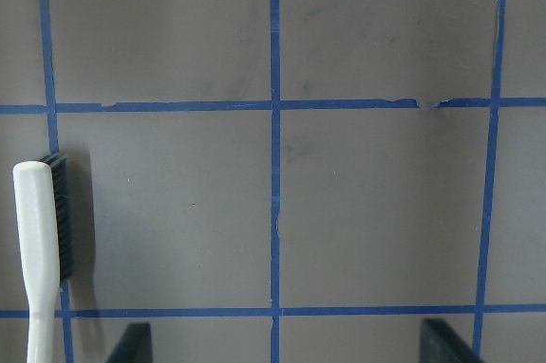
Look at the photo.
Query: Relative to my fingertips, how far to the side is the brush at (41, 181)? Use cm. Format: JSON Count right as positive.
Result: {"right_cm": -21.9}
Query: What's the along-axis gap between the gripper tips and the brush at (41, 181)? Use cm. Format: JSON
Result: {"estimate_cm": 27.6}
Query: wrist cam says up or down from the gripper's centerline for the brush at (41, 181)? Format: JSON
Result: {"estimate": "up"}
